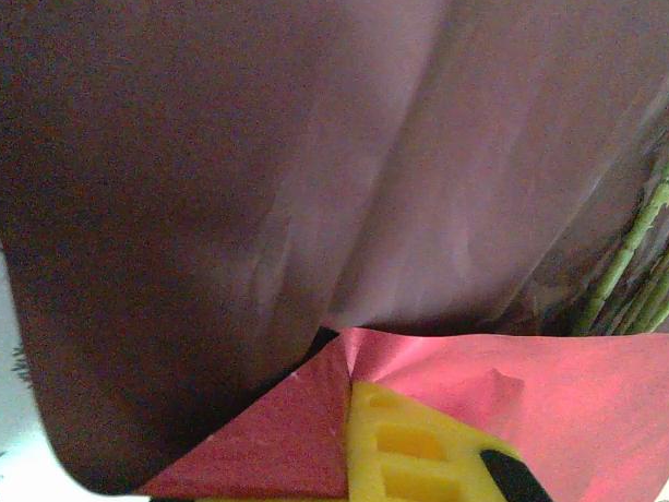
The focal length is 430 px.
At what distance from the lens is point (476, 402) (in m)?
0.140

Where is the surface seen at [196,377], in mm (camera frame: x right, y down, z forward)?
(-27, 25, 83)

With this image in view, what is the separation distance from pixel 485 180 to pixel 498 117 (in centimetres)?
1.6

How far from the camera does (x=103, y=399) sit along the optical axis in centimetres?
7.4

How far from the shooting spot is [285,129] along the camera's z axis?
0.073 metres

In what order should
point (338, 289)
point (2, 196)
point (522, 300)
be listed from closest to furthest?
1. point (2, 196)
2. point (338, 289)
3. point (522, 300)

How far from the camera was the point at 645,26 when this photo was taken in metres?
0.123

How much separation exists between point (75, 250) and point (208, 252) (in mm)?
20

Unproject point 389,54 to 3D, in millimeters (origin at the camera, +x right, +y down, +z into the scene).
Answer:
(10, -37, 79)

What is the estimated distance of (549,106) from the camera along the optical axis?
0.112 m

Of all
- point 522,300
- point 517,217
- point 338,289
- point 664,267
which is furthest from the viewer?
point 664,267

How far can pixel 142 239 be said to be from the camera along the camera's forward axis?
0.068 m

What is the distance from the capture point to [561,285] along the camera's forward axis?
159mm

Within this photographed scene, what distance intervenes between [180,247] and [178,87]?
0.025 meters

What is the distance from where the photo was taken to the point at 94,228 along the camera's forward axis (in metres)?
0.063

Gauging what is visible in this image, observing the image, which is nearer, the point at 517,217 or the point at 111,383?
the point at 111,383

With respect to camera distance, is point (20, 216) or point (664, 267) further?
point (664, 267)

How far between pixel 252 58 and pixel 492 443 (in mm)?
70

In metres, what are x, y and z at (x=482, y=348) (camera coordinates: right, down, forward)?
(0.045, 0.030, 0.129)

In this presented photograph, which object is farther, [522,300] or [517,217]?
[522,300]

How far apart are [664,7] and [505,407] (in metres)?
0.135

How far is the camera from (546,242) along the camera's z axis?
139 millimetres
